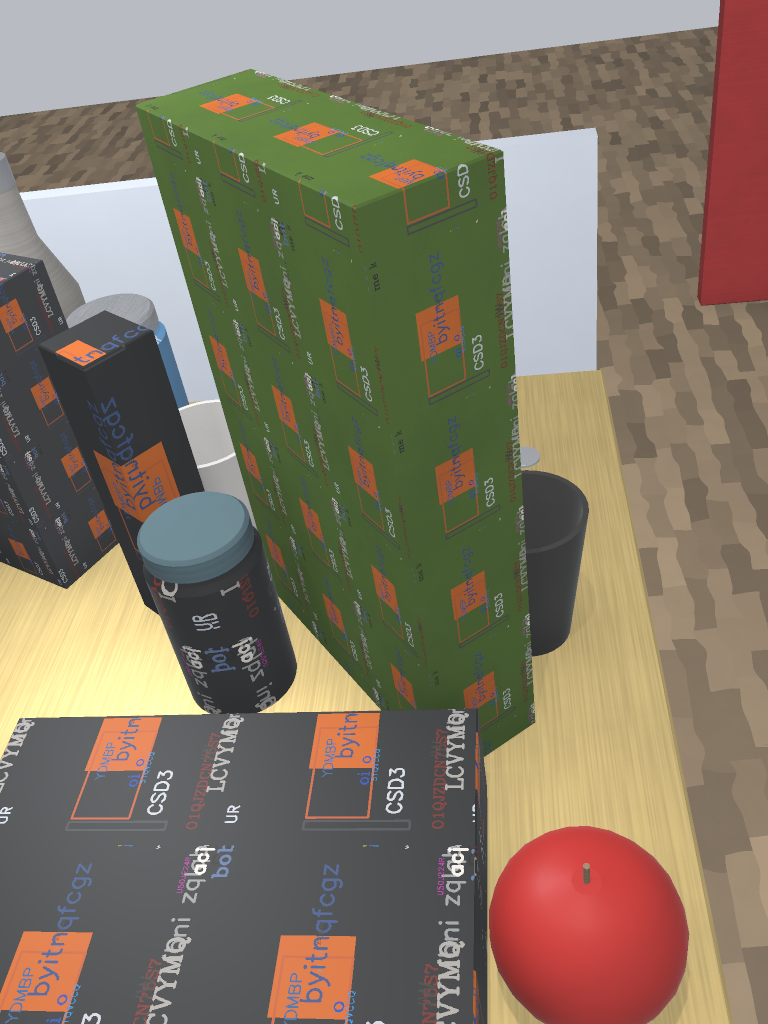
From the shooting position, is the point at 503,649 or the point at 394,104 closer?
the point at 503,649

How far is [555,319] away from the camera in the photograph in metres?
0.880

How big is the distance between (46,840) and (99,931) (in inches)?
2.09

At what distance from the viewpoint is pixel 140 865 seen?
15.26 inches

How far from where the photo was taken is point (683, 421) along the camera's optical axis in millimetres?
2054

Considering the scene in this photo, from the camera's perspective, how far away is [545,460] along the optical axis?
0.661 meters

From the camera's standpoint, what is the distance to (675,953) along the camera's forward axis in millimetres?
345

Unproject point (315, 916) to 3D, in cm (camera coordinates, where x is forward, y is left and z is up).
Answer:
(36.1, 2.6, -15.2)

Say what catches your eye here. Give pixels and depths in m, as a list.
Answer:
- jar [218,602]: 0.462 m

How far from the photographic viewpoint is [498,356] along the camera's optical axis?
1.152 feet

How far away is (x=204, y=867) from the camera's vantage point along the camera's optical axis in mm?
383

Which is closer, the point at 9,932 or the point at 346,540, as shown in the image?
the point at 9,932

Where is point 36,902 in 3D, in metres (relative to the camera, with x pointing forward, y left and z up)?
(0.381, 0.138, -0.156)

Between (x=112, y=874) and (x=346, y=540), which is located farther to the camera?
(x=346, y=540)

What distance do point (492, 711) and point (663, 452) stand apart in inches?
63.82

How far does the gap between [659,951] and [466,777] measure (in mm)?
98

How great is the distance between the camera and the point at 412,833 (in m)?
0.382

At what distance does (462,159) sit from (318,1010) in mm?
292
